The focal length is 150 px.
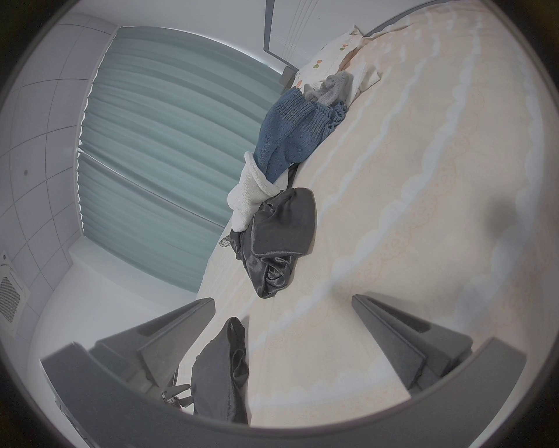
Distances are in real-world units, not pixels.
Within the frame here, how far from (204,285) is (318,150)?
1.139 m

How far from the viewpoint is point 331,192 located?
0.591 feet

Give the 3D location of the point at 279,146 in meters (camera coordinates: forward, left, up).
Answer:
(0.271, -0.001, 0.149)

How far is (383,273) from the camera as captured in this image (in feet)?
0.283

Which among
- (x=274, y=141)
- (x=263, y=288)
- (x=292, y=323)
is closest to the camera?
(x=292, y=323)

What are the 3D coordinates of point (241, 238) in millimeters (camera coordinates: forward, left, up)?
(317, 81, -29)

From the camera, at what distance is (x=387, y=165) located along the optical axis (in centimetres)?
11.6

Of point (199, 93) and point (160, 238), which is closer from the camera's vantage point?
point (199, 93)

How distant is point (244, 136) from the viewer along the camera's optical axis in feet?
4.280

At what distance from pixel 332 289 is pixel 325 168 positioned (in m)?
0.173

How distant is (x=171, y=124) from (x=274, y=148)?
1573 millimetres

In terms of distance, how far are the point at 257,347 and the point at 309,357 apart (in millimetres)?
99

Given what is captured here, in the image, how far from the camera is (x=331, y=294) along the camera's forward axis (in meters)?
0.115

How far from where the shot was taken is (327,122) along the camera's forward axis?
24.6 cm

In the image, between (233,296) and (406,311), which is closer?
(406,311)

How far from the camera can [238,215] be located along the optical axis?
0.301 metres

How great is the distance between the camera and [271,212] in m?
0.237

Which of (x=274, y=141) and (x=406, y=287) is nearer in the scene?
(x=406, y=287)

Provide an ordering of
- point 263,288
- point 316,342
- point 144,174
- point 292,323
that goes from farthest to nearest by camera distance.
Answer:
point 144,174, point 263,288, point 292,323, point 316,342

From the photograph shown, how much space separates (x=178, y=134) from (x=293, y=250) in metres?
1.682

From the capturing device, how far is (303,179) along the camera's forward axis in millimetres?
272

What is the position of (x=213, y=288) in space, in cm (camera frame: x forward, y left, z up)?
(62.9, 30.3, -29.4)

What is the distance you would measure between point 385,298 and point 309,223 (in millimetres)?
118
